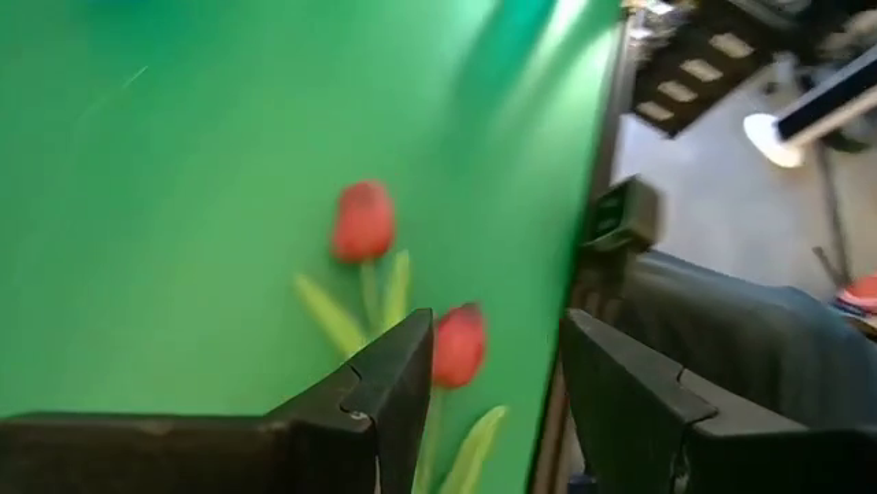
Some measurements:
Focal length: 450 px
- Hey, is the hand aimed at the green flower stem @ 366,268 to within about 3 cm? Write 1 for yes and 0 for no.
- 0
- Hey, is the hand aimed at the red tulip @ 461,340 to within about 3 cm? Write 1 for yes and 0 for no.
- 0
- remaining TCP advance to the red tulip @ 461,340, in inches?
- Approximately 3.8 in.
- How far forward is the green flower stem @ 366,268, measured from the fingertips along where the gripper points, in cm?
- 14.2 cm more.
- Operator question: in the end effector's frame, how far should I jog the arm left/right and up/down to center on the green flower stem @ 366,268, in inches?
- Move 2.1 in to the left and 1.6 in down.
